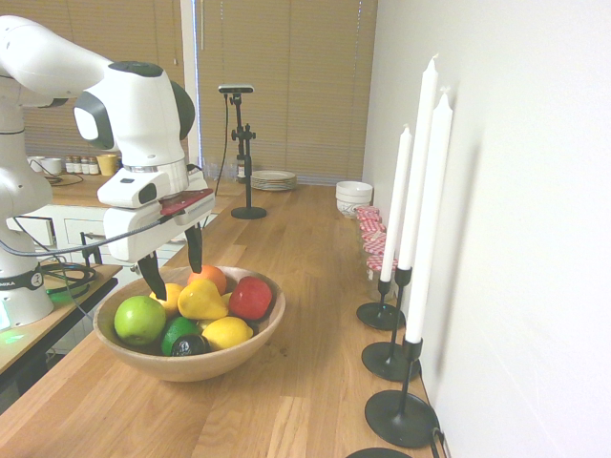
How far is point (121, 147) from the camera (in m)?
0.52
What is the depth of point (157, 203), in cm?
53.4
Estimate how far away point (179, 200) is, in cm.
59.6
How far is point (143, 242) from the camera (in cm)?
53.6
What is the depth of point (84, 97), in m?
0.53
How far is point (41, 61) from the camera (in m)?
0.63
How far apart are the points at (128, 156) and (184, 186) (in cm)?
8.6
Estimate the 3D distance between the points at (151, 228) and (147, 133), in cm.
13.6
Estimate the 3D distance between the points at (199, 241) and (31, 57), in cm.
40.8
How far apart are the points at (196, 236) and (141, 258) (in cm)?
11.4
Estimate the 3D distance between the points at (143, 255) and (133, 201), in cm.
9.5
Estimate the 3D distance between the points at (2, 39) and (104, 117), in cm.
31.8
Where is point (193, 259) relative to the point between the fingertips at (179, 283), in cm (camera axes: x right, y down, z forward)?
1.9, -4.1, 2.0
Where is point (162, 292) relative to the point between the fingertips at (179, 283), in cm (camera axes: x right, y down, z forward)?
-0.9, 0.6, -4.9
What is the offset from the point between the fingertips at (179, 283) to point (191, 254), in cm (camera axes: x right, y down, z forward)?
1.6, -5.0, 1.7
